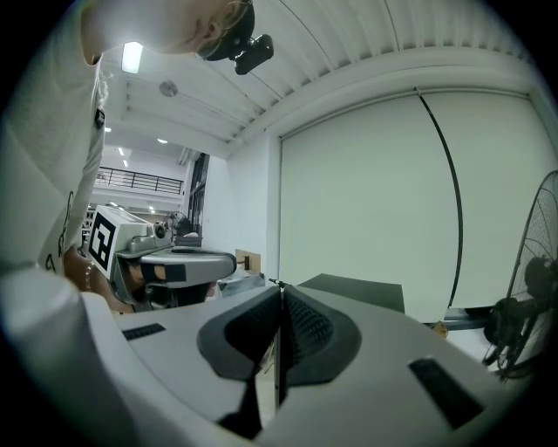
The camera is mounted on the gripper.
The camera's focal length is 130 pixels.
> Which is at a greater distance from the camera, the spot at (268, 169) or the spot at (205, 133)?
That's the spot at (205, 133).
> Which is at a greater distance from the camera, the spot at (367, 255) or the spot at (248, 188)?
That's the spot at (248, 188).
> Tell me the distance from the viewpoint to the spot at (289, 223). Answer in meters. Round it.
It's about 1.5 m away.
